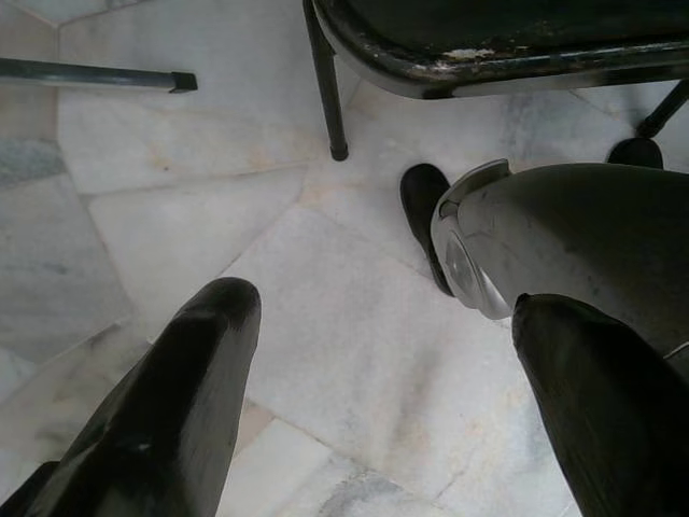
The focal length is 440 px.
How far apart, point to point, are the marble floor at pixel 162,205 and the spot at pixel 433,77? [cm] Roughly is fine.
I get 54 cm.
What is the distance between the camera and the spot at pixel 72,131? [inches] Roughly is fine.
Maybe 25 in.
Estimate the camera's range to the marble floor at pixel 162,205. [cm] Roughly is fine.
That's 64 cm.
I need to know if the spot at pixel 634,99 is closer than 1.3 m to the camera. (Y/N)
Y.
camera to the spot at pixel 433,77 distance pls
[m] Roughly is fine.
Approximately 0.19 m.
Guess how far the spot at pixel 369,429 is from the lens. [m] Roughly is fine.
About 0.68 m.
